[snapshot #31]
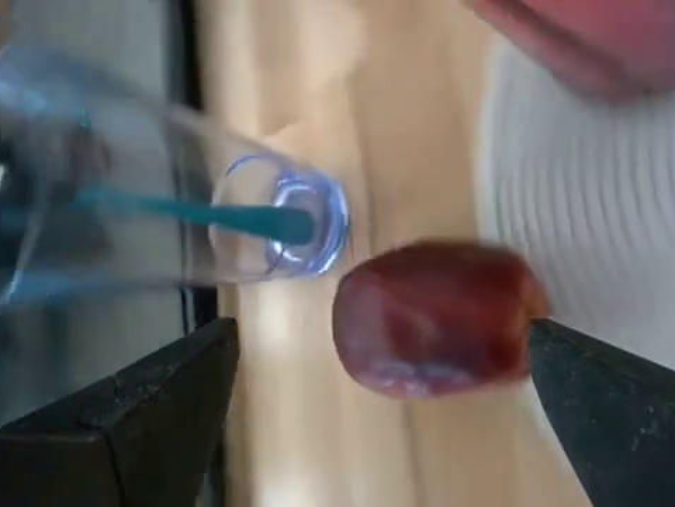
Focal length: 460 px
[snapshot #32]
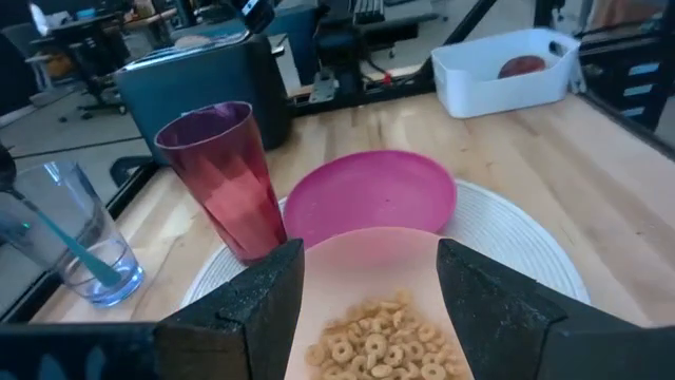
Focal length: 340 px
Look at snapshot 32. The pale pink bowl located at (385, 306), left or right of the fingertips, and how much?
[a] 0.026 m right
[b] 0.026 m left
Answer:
a
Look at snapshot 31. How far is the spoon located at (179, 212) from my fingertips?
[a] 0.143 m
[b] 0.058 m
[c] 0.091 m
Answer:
c
